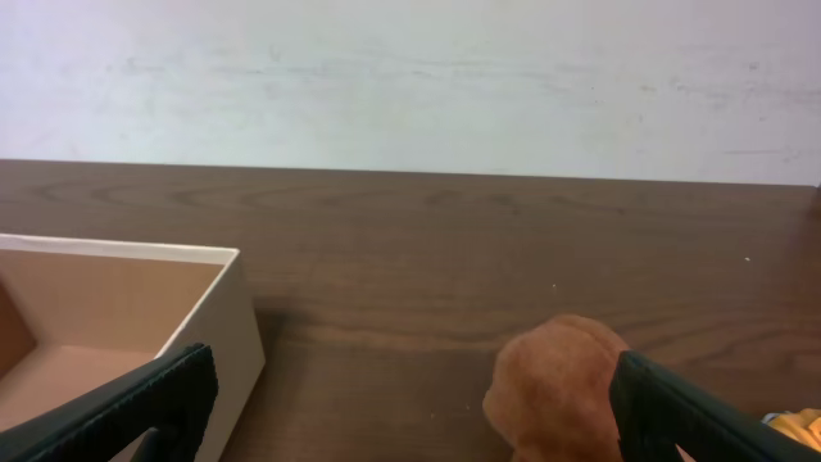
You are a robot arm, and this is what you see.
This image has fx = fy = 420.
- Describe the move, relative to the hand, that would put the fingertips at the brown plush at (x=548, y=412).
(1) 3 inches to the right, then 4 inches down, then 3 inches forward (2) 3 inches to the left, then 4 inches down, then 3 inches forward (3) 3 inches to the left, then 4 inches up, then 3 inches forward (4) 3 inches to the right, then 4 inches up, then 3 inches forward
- (1) 3 inches to the right, then 4 inches down, then 3 inches forward
